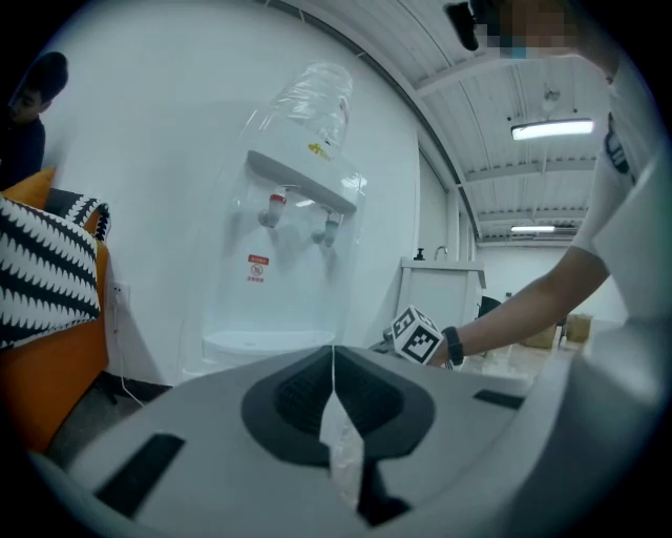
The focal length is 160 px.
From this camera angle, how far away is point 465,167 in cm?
200.6

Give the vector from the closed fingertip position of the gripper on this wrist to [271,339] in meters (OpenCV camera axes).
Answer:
(-0.113, 0.064, 0.129)

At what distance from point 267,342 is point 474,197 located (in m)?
4.02

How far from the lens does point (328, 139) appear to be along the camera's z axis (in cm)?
34.0

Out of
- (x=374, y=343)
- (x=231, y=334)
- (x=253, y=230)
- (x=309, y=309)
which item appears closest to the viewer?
(x=231, y=334)

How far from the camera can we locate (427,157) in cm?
184.8

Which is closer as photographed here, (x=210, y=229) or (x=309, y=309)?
(x=210, y=229)

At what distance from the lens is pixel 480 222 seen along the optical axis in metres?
3.12

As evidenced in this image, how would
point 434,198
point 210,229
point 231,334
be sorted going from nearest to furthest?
point 210,229
point 231,334
point 434,198

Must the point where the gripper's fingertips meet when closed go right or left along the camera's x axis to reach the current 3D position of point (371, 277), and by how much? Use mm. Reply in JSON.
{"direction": "right", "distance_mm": 186}

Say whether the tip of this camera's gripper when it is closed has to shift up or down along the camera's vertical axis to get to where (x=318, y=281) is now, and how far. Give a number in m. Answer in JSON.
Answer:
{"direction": "up", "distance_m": 0.028}

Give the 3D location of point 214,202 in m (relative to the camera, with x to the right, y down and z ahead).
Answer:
(-0.169, -0.094, 0.182)

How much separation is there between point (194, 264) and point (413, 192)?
144.5cm

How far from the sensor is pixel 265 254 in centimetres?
25.7

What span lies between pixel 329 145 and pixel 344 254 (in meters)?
0.24

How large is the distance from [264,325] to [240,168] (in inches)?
10.24

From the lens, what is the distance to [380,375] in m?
0.07

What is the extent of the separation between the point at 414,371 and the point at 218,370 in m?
0.26

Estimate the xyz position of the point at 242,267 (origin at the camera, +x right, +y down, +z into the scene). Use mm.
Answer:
(-150, -3, 233)

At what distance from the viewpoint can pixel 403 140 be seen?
1.12m

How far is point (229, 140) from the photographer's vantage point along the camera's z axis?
40.6 cm

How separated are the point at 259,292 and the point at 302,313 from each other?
96 mm

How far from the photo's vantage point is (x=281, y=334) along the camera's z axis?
0.878ft

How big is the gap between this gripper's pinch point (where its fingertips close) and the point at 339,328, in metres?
0.24

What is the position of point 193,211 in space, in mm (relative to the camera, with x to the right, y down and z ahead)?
(-434, -176, 375)

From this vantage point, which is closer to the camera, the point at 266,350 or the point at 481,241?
the point at 266,350
